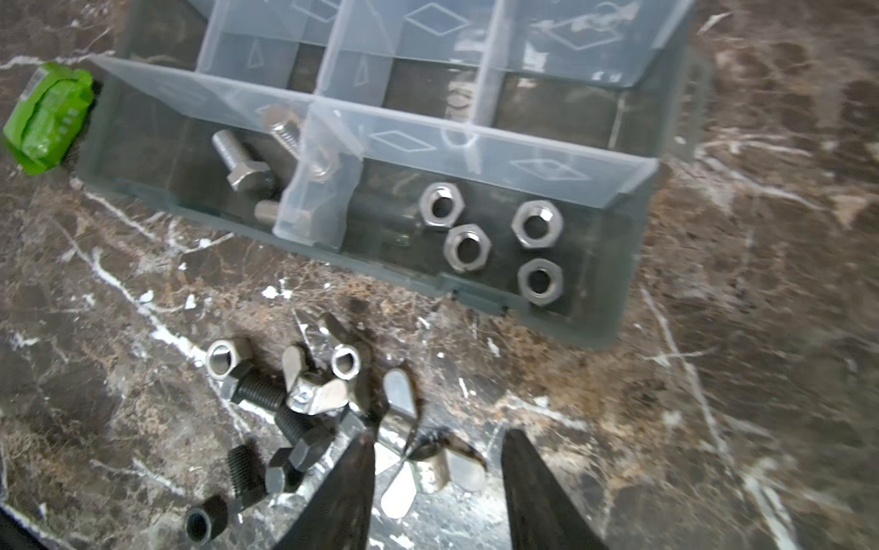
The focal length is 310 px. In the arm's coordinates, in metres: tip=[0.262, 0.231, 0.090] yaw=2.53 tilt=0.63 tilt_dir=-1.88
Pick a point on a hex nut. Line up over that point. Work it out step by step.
Hex nut: at (223, 357)
Going straight down, the gripper lands at: (467, 389)
Error right in the picture ≈ -0.156 m
Error up in the picture ≈ 0.014 m
Picture right, in the arm's axes = (cos(yaw), sin(yaw)) = (cos(2.53), sin(2.53)) = (-0.819, 0.574)
Picture up, in the arm's axes = (-sin(yaw), cos(yaw)) = (-0.574, -0.819)
Move = error right × picture right + error up × picture up = -0.156 × (-0.819, 0.574) + 0.014 × (-0.574, -0.819) = (0.120, -0.101) m
Goal = tip + move = (0.262, 0.231) + (0.120, -0.101) = (0.382, 0.130) m
Length of the move = √(0.120² + (-0.101)²) = 0.157 m
Lined up before moving (within 0.02 m)? 0.157 ≥ 0.02, so no
